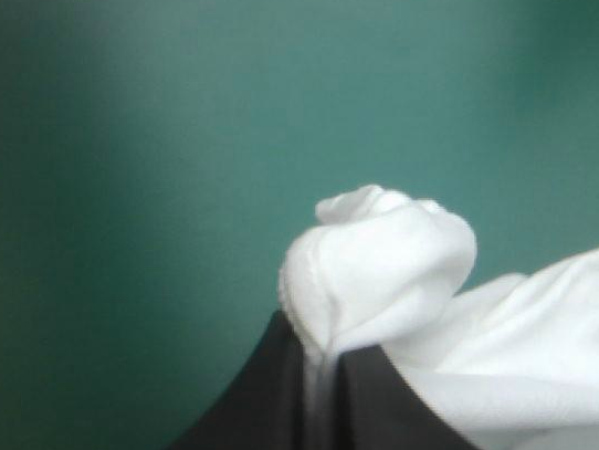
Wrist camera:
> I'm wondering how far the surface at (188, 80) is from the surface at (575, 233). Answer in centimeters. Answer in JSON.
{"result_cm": 40.6}
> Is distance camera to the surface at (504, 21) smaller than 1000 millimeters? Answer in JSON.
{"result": true}
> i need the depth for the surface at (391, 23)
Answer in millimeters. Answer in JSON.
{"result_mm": 620}
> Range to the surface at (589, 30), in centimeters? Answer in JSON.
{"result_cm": 63.2}
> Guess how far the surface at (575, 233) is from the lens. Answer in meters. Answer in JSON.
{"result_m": 0.502}
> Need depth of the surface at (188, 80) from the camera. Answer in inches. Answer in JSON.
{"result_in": 22.1}
